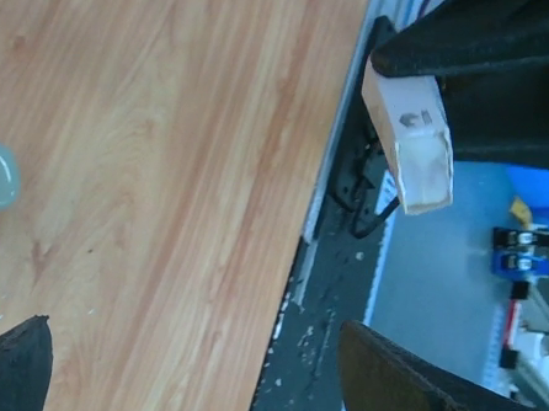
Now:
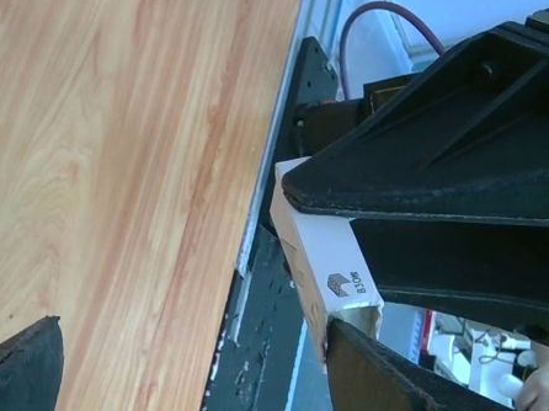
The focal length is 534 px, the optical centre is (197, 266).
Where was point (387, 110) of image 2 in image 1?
moved
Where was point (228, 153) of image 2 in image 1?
[296, 123]
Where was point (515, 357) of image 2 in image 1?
out of view
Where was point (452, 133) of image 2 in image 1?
moved
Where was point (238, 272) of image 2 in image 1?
[303, 238]
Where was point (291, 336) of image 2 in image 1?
[357, 308]
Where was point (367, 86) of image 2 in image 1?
hidden
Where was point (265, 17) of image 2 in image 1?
out of view
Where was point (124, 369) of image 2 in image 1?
[191, 314]
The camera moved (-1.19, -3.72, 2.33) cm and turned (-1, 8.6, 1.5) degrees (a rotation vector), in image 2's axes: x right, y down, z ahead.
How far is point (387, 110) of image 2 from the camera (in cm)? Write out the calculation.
Same point in image 1: it moved, so can't triangulate
Depth ≈ 16.0 cm
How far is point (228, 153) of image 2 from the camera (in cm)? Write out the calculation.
Same point in image 1: (296, 123)
Lens distortion: small
Corrected for the turn = (296, 123) rotated by (1, -8.6, -1.5) degrees = (211, 114)
Shift in y = 114 - 153 = -39 px
Pixels from centre = 114 - 266 = -152 px
Depth = (focal length · move down - pixels from centre · move ahead) / shift = (534 · (-3.72) - (-152) · 2.33) / (-39) = (-1986.48 - (-354.16)) / (-39) = -1632.32 / (-39) = 41.9 cm
